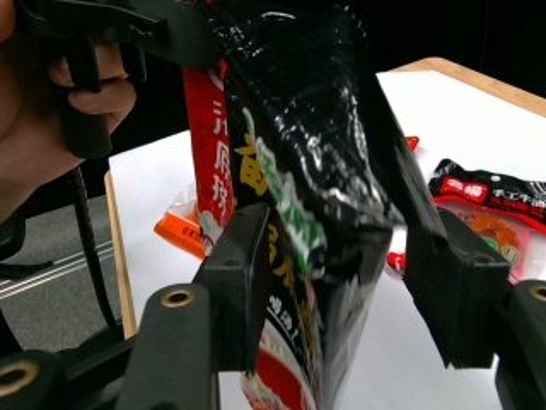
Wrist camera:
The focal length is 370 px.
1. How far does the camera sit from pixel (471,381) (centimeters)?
22.8 centimeters or so.
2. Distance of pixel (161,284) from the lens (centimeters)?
33.9 centimeters or so.
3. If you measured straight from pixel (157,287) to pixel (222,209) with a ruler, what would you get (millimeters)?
Straight line: 192 millimeters.
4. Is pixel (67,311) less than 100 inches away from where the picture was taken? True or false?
True.
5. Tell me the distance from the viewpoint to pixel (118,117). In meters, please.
That's 0.241 meters.
